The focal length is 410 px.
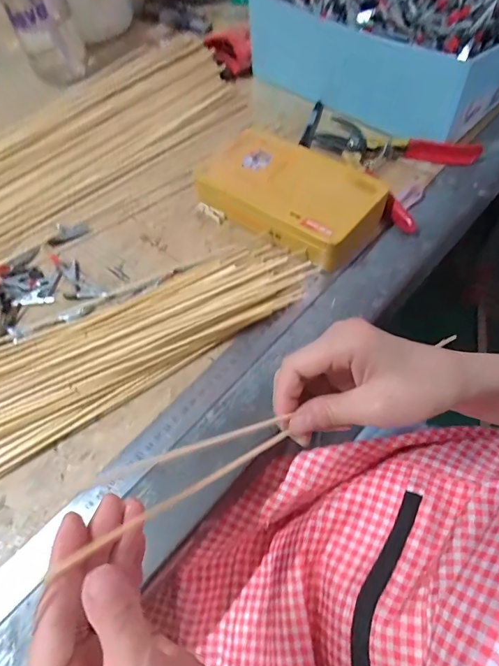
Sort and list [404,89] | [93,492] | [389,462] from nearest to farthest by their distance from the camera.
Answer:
[93,492]
[389,462]
[404,89]

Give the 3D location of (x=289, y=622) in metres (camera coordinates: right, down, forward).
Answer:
(0.032, 0.225, 0.303)

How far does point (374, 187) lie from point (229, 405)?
0.262 metres

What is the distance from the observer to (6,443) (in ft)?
1.074

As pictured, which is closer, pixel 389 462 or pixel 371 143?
pixel 389 462

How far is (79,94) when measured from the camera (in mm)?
553

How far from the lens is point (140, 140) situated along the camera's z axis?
541mm

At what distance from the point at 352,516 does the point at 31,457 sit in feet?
0.871

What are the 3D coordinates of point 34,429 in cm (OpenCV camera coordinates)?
(-17.2, 7.9, 33.3)

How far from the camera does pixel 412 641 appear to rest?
0.252 metres

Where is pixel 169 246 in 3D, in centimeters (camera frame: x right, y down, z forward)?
(-8.4, -8.9, 44.7)

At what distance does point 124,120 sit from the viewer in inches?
21.57

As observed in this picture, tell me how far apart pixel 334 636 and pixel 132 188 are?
0.492m

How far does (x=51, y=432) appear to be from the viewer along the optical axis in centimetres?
33.3

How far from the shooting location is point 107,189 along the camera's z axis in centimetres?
49.7

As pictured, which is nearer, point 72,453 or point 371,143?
point 72,453

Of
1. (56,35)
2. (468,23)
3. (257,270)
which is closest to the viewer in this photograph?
(257,270)

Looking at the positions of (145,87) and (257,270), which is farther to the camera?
(145,87)

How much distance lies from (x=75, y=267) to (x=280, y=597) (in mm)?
365

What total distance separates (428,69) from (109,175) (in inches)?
14.70

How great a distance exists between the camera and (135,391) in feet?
1.145

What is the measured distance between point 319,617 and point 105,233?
0.424 m

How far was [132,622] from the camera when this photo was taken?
0.172m
